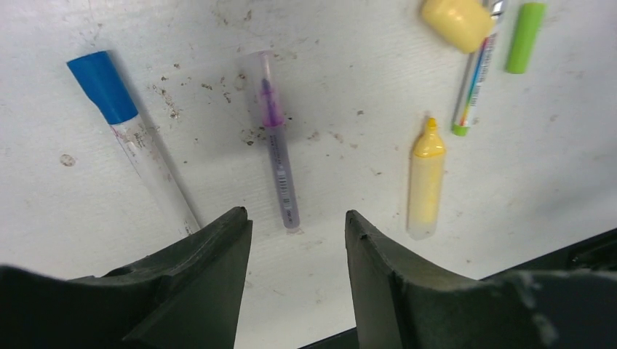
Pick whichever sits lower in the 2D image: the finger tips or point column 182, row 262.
point column 182, row 262
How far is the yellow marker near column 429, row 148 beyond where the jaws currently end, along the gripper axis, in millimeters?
roughly 70 mm
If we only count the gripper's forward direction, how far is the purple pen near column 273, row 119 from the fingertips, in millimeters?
roughly 54 mm
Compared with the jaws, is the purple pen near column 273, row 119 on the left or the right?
left
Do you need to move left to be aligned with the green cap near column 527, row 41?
nope
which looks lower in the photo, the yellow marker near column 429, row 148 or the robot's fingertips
the robot's fingertips
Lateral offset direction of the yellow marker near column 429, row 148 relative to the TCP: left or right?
right
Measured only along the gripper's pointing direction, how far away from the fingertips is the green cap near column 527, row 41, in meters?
roughly 0.113 m
